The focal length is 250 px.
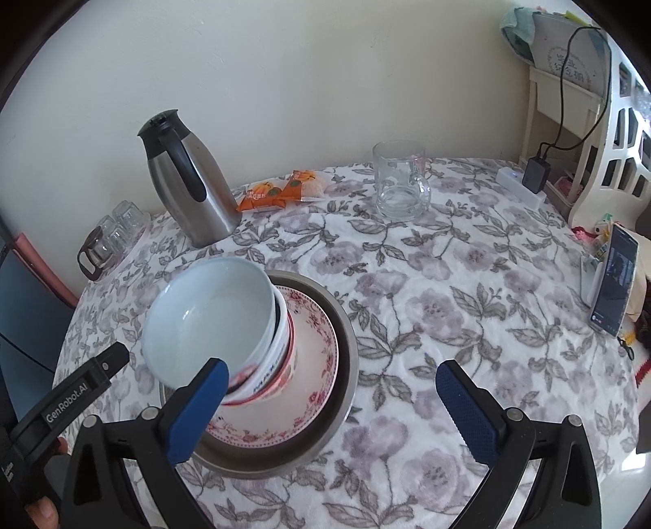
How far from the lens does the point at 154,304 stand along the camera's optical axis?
0.172 meters

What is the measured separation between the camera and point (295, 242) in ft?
1.312

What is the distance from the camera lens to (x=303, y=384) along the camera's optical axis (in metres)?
0.236

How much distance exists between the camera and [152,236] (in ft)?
1.769

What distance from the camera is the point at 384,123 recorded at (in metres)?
0.473

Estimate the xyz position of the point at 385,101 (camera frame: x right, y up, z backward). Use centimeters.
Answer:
(12.2, 40.7, -42.8)

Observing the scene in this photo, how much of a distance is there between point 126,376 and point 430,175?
697 millimetres

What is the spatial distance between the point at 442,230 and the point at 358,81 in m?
0.364

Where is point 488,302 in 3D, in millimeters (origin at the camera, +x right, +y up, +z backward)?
(202, -20, -274)

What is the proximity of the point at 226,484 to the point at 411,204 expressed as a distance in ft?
1.515

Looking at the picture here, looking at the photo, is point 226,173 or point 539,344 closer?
point 539,344

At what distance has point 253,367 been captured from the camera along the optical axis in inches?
5.74

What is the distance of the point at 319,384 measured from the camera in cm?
22.7

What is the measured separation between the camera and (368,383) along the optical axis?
0.256 m

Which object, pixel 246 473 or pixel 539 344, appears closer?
pixel 246 473

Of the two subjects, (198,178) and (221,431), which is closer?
(221,431)

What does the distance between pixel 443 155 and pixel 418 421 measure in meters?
0.592
